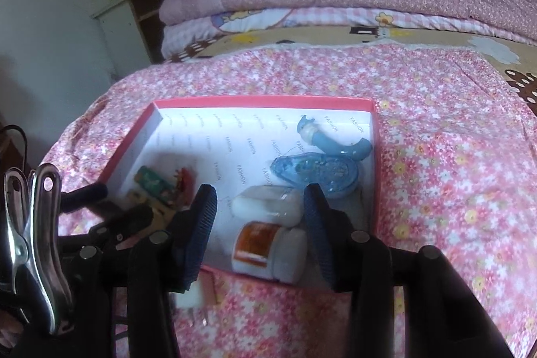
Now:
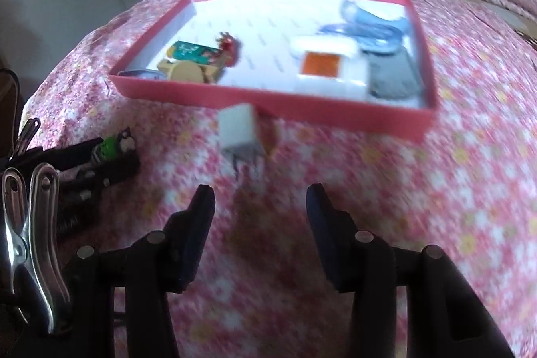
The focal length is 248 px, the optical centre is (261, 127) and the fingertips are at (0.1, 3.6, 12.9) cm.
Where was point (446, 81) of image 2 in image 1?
[405, 214]
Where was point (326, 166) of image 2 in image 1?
[264, 319]
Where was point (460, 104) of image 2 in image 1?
[416, 243]
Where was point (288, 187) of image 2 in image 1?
[233, 333]
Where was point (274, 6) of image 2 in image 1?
[233, 120]
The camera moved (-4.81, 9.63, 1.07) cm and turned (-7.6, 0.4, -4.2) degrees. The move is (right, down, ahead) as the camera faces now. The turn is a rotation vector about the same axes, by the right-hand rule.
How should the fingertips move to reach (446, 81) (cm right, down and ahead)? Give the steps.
Same point in image 1: (405, 214)
Lens distortion: too large to triangulate
Estimated depth ≈ 16.7 cm
Right of the camera ≈ 16.0 cm
Down from the camera ≈ -3.9 cm
From the fingertips = (right, down, depth) - fingertips = (16.0, -3.9, 16.7) - (0.1, 3.6, 12.9) = (15.9, -7.5, 3.8) cm
Is that point where the fingertips would close? no
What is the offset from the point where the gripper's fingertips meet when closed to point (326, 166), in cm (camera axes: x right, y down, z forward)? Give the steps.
Same point in image 1: (264, 319)
Lens distortion: too large to triangulate
Estimated depth ≈ 14.7 cm
Right of the camera ≈ 4.0 cm
Down from the camera ≈ 2.4 cm
From the fingertips = (right, down, depth) - fingertips = (4.0, 2.4, 14.7) - (0.1, 3.6, 12.9) = (3.9, -1.2, 1.8) cm
Is that point where the fingertips would close? no
